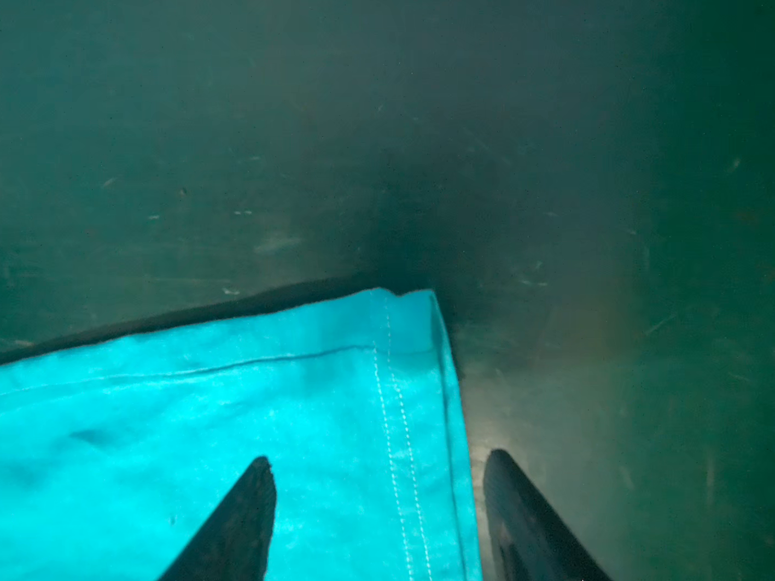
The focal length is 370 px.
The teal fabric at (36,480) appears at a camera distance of 12.6 cm.
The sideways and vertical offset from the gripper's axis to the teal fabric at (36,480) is 11.3 cm to the left and 2.8 cm down.
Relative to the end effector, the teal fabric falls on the left.
